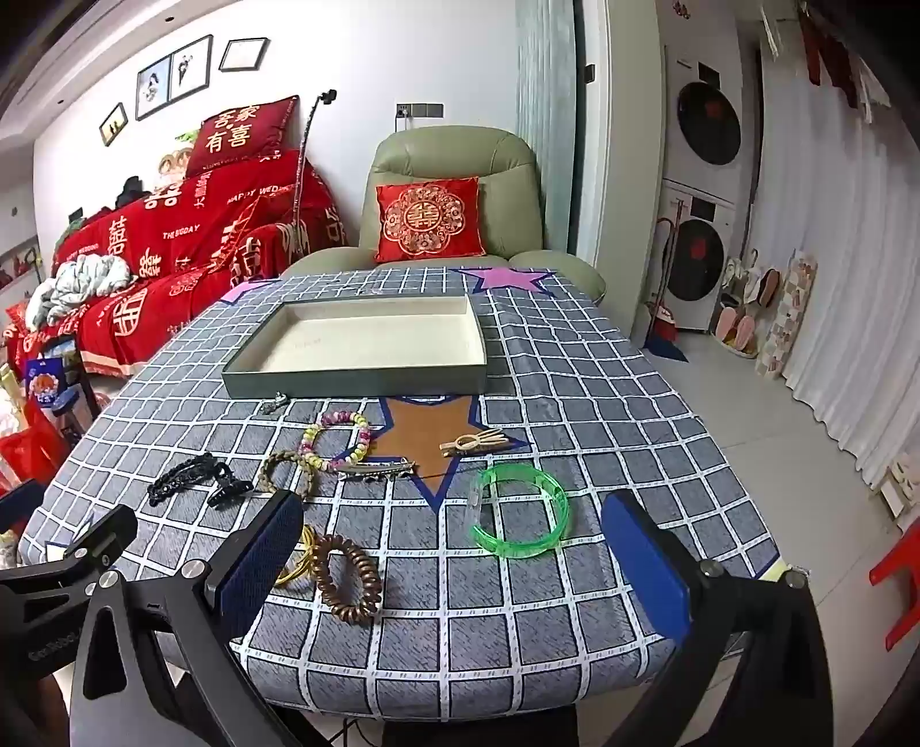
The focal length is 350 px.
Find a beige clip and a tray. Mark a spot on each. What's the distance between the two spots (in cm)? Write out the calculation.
Beige clip: pixel (490, 439), depth ≈ 29.5 cm
Tray: pixel (397, 346), depth ≈ 44.8 cm
Gap in the image plane ≈ 14.2 cm
Depth gap = 44.8 − 29.5 = 15.3 cm
Straight-line distance = √(gap in the image plane² + depth gap²) = √(14.2² + 15.3²) = 20.9 cm
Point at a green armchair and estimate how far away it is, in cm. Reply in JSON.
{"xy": [452, 151], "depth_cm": 129.5}
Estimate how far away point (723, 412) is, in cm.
126.2
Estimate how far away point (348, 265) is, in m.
1.098
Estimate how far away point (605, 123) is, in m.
0.984
